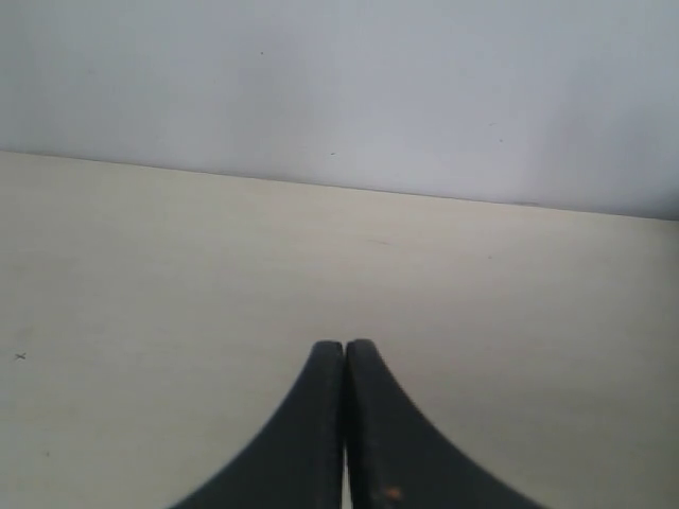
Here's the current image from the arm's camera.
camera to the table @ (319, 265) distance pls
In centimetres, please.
50.8 centimetres
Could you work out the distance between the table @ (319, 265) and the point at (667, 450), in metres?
0.305 metres
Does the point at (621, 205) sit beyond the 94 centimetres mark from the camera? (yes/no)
No
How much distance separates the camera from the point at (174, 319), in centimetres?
42.3 centimetres
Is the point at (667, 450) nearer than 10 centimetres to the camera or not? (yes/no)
No
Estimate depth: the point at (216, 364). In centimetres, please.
38.2 centimetres
